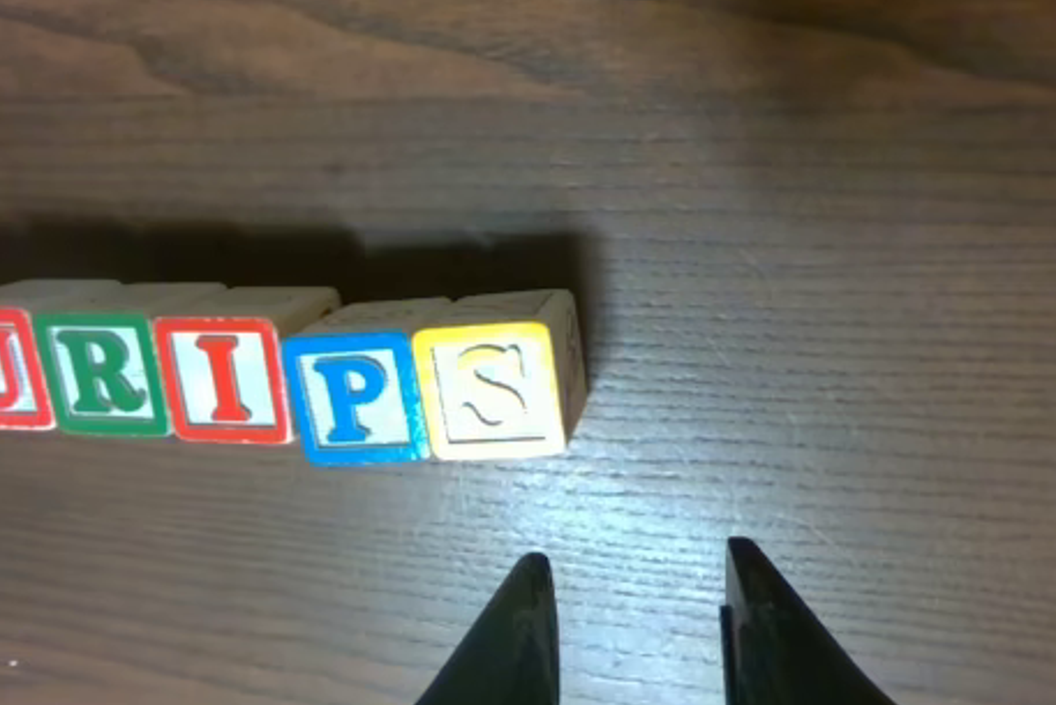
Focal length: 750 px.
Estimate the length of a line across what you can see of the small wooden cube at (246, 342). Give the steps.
Physical size: about 3.8 cm
Edge pixels: (246, 287), (246, 442)
Apparent size = 442 - 287 = 155 px
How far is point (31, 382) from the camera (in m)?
0.17
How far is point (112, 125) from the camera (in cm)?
18.5
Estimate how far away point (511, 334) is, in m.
0.15
